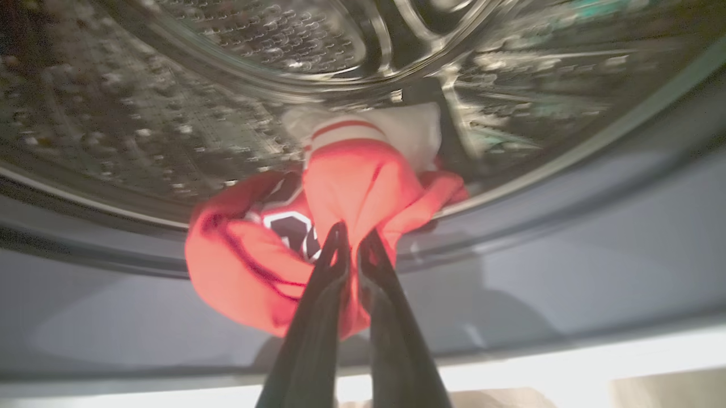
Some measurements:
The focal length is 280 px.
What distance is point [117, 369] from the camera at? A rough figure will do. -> Around 0.14 m.
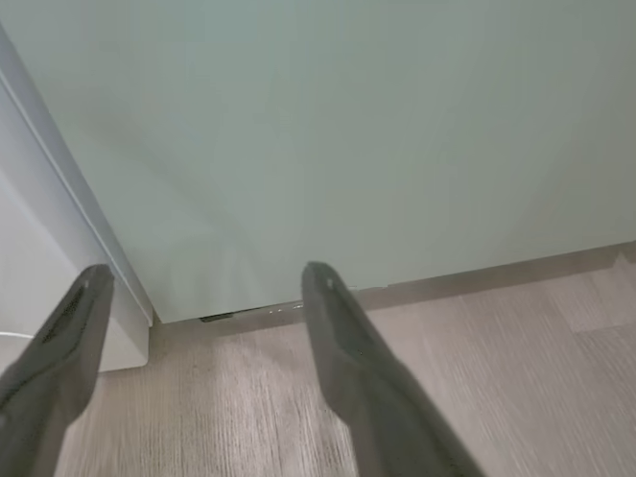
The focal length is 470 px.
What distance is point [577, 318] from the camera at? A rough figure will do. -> Around 0.52 m.
